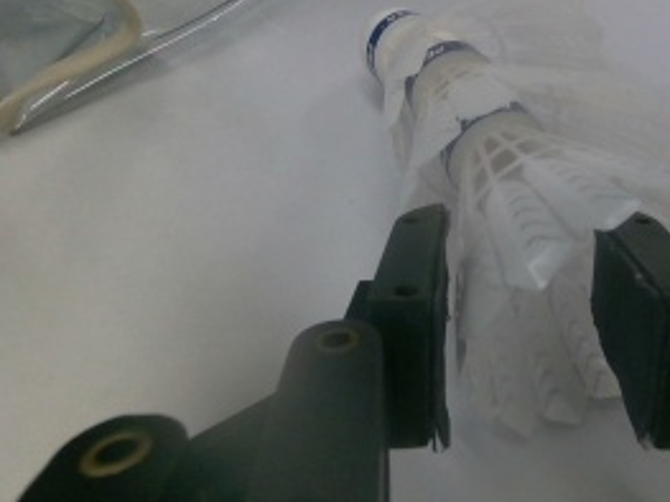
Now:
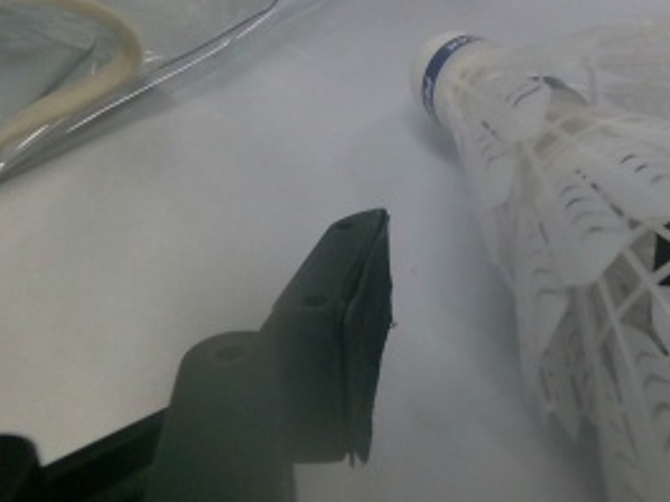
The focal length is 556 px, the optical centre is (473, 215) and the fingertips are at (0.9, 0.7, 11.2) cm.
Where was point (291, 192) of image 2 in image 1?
[260, 142]
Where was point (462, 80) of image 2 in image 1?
[396, 46]
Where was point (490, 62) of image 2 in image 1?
[418, 31]
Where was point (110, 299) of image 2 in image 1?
[108, 223]
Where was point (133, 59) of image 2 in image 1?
[135, 32]
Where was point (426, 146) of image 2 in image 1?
[372, 105]
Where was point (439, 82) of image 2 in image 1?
[378, 48]
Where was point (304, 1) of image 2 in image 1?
out of view
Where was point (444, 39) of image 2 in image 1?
[386, 13]
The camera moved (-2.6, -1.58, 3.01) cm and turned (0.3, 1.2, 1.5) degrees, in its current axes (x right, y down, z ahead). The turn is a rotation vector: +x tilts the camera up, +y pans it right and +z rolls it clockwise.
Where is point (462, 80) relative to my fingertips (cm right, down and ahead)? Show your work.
Match in image 1: (396, 46)
Lens distortion: small
Corrected for the turn = (396, 46) rotated by (-0.3, -1.2, -1.5) degrees = (380, 51)
Shift in x = 380 − 462 = -82 px
Pixels from centre = 380 − 473 = -93 px
Depth = (focal length × move right − pixels from centre × move ahead) / shift = (556 × (-2.6) − (-93) × 3.01) / (-82) = (-1445.6 − (-279.93)) / (-82) = -1165.67 / (-82) = 14.2 cm
Right of the camera = (x − centre x) × depth / focal length = (462 − 473) × 14.2 / 556 = -0.3 cm
Down from the camera = (y − centre y) × depth / focal length = (80 − 215) × 14.2 / 556 = -3.4 cm
Offset = (right, down, depth) − fingertips = (-0.3, -3.4, 14.2) − (0.9, 0.7, 11.2) = (-1.2, -4.1, 3.0) cm
Between the fingers? no
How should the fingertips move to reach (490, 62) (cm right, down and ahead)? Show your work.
Match in image 1: (418, 31)
Lens distortion: small
Corrected for the turn = (418, 31) rotated by (-0.3, -1.2, -1.5) degrees = (402, 35)
Shift in x = 402 − 490 = -88 px
Pixels from centre = 402 − 473 = -71 px
Depth = (focal length × move right − pixels from centre × move ahead) / shift = (556 × (-2.6) − (-71) × 3.01) / (-88) = (-1445.6 − (-213.71)) / (-88) = -1231.89 / (-88) = 14.0 cm
Right of the camera = (x − centre x) × depth / focal length = (490 − 473) × 14.0 / 556 = 0.4 cm
Down from the camera = (y − centre y) × depth / focal length = (62 − 215) × 14.0 / 556 = -3.9 cm
Offset = (right, down, depth) − fingertips = (0.4, -3.9, 14.0) − (0.9, 0.7, 11.2) = (-0.5, -4.6, 2.8) cm
Between the fingers? no
